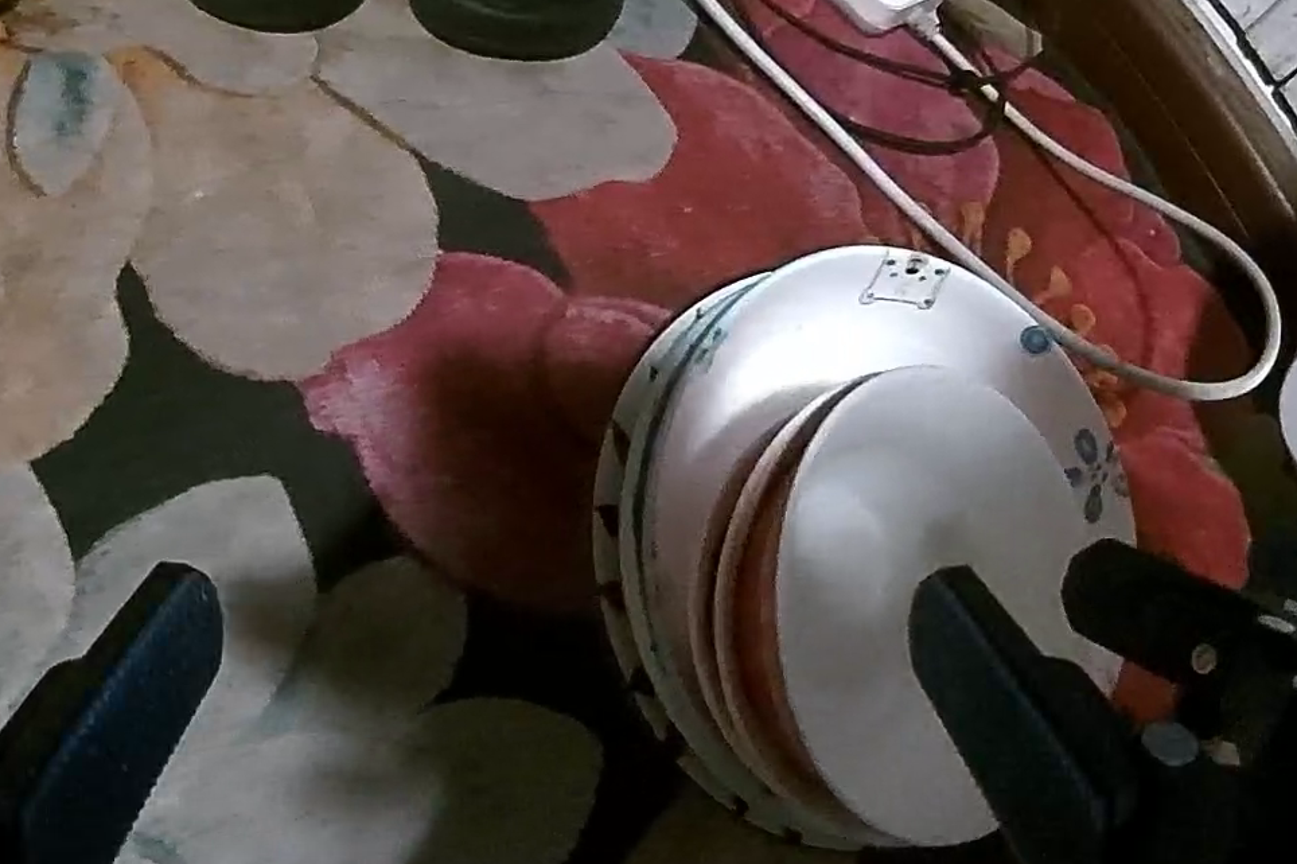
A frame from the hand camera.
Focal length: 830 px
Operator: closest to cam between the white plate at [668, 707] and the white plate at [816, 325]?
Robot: white plate at [668, 707]
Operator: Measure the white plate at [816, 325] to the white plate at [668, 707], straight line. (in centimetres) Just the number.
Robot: 12.7
